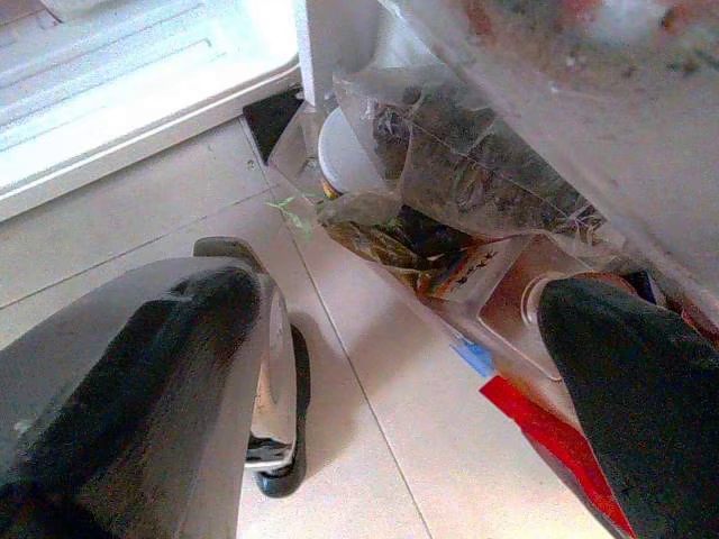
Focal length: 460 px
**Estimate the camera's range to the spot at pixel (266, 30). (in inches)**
I'd say 19.1 inches.

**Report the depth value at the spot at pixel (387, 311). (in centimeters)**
Roughly 59.4 centimeters.

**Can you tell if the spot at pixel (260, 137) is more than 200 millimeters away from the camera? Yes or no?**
yes

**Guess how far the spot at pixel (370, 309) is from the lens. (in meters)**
The spot at pixel (370, 309) sits about 0.594 meters away.

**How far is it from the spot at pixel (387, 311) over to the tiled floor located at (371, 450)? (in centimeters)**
Approximately 17.6 centimeters.

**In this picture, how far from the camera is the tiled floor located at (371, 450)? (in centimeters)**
The depth is 57.3 centimeters.

